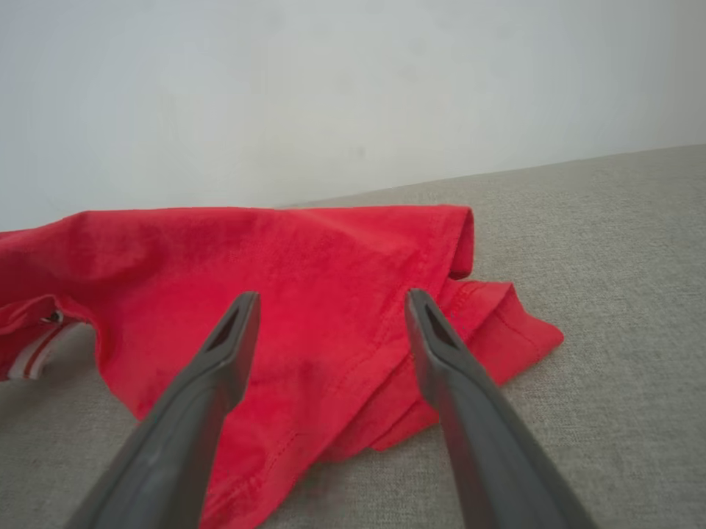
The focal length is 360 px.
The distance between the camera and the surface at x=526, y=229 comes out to 259 millimetres.
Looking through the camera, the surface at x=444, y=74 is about 458 millimetres away.
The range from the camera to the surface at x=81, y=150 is 558 millimetres.
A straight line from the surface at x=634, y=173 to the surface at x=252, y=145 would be 461 millimetres long.
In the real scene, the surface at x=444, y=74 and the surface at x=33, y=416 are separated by 522 millimetres, point to point.
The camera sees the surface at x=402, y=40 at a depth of 442 millimetres.
